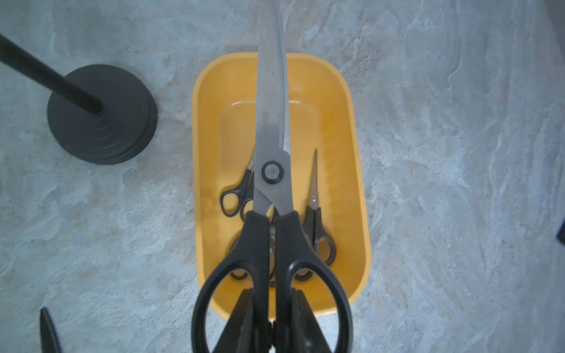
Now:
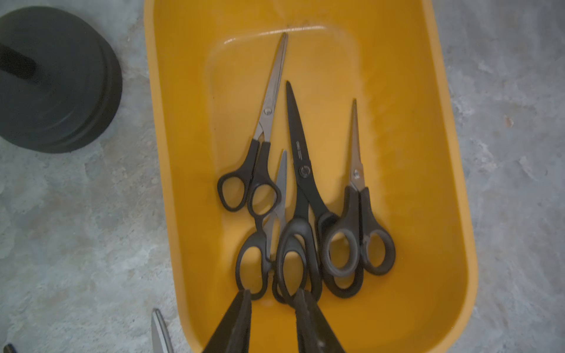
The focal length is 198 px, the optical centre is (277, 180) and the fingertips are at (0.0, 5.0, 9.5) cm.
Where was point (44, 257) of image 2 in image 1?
[82, 241]
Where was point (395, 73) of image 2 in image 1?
[338, 139]
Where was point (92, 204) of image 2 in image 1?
[125, 203]
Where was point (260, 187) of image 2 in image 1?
[250, 201]
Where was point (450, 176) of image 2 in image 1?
[360, 204]
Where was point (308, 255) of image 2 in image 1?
[277, 248]
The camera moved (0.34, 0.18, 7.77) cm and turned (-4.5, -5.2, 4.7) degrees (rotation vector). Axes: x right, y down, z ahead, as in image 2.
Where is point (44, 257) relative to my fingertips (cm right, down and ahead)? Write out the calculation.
Match in image 1: (82, 241)
Lens distortion: small
Without the rotation = (82, 241) rotated by (4.5, 5.2, -4.7) degrees = (123, 234)
Shift in x = 123 - 44 = 79 px
Pixels from centre = 123 - 277 = -154 px
Depth = (focal length * move right - pixels from centre * move ahead) / shift = (198 * 0.34 - (-154) * 7.77) / 79 = (67.32 - (-1196.58)) / 79 = 1263.9 / 79 = 16.0 cm
Right of the camera: about -19.0 cm
Down from the camera: about 5.9 cm
Offset = (right, down, depth) - fingertips = (-19.0, 5.9, 16.0) - (0.0, 5.0, 9.5) = (-19.0, 0.9, 6.5) cm
Between the fingers? no
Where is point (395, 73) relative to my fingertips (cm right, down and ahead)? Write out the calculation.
Match in image 1: (338, 139)
Lens distortion: small
Without the rotation = (338, 139) rotated by (4.5, 5.2, -4.7) degrees = (355, 115)
Shift in y = 115 - 73 = 42 px
Pixels from centre = 115 - 180 = -65 px
Depth = (focal length * move down - pixels from centre * move ahead) / shift = (198 * 0.18 - (-65) * 7.77) / 42 = (35.64 - (-505.05)) / 42 = 540.69 / 42 = 12.9 cm
Right of the camera: about 7.7 cm
Down from the camera: about -6.6 cm
Offset = (right, down, depth) - fingertips = (7.7, -6.6, 12.9) - (0.0, 5.0, 9.5) = (7.7, -11.6, 3.4) cm
Between the fingers? no
